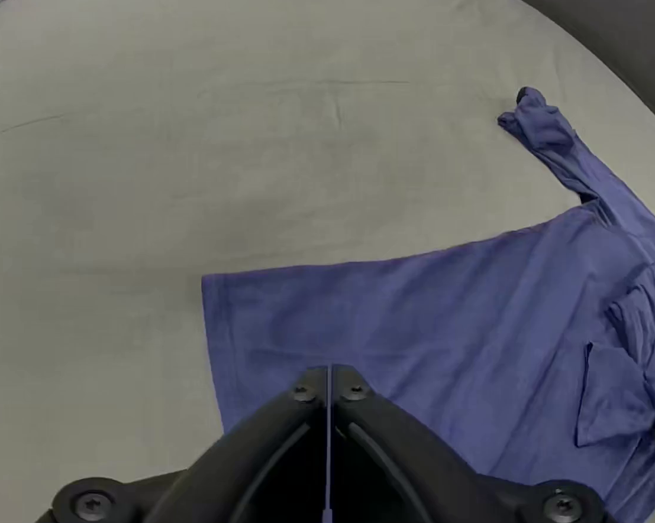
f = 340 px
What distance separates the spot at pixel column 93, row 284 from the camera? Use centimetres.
22 cm.
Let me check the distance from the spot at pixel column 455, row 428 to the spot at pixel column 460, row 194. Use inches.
8 in.
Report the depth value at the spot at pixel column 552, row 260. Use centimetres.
27 cm.
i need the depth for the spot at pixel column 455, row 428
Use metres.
0.20 m.
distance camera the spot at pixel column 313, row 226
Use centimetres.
26 cm.
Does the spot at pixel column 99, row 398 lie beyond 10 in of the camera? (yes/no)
No.
